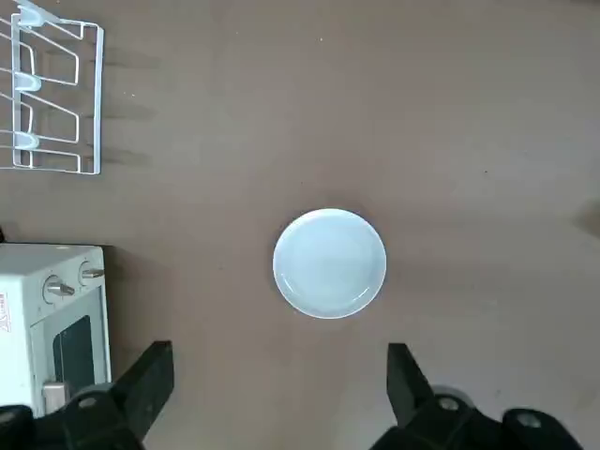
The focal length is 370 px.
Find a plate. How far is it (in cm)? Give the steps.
Pixel: (330, 252)
Edge pixels: (273, 263), (385, 263)
Apparent size = 385 - 273 = 112 px
Actual size ~ 18.4 cm
Depth = focal length * actual size / apparent size = 370 * 18.4 / 112 = 60.8 cm
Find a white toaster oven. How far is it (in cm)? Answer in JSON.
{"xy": [54, 355], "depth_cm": 47.3}
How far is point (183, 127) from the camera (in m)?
0.581
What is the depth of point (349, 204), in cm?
59.8
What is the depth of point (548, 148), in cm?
58.3
